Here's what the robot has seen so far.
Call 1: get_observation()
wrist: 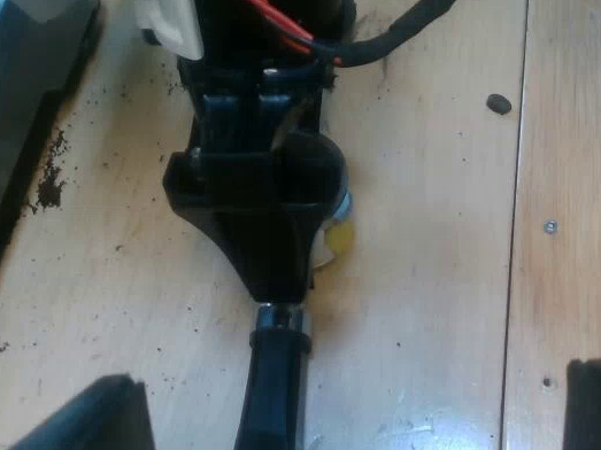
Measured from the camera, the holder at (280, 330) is 28 centimeters away.
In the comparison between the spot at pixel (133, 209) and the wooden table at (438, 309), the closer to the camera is the wooden table at (438, 309).
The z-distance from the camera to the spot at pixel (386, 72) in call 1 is 37 centimeters.
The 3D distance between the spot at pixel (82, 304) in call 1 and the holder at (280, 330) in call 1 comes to 11 centimeters.
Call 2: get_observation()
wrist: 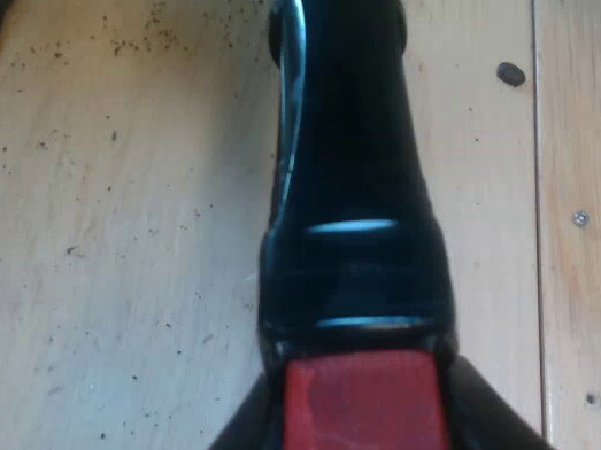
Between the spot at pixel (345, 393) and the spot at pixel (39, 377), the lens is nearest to the spot at pixel (345, 393).
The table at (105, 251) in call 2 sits 28 centimeters from the camera.
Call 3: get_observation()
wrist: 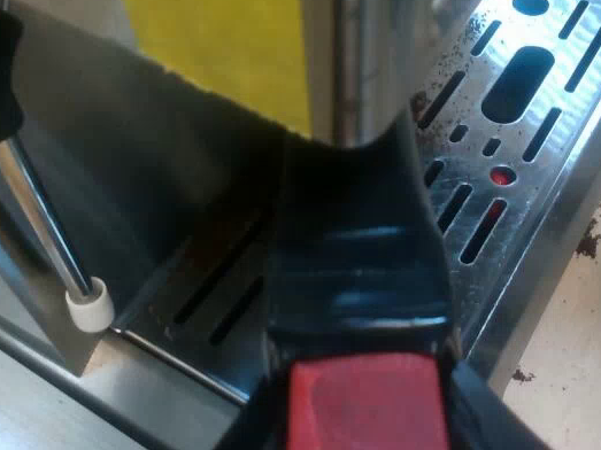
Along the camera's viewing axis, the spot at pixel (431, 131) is 31 centimeters out.
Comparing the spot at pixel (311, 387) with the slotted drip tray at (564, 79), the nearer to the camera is the spot at pixel (311, 387).
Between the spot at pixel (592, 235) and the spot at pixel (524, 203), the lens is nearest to the spot at pixel (524, 203).
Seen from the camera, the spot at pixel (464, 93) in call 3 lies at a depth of 32 centimeters.
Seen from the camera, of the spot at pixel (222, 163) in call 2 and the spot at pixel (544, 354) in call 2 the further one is the spot at pixel (222, 163) in call 2.
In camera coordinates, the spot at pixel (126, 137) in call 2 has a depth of 30 centimeters.
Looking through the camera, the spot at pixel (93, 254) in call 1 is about 34 centimeters away.
